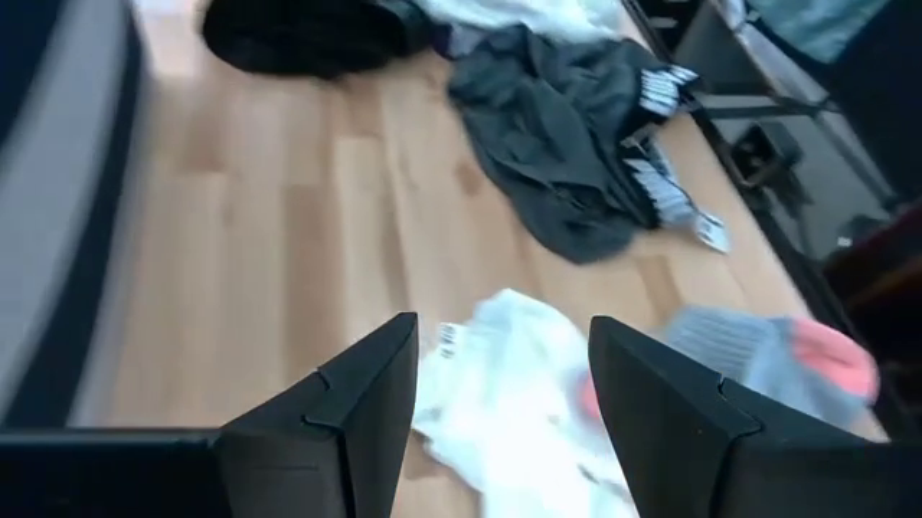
Question: How far do the arm's fingertips sit from the white cloth seen at (504,389)?
Answer: 188mm

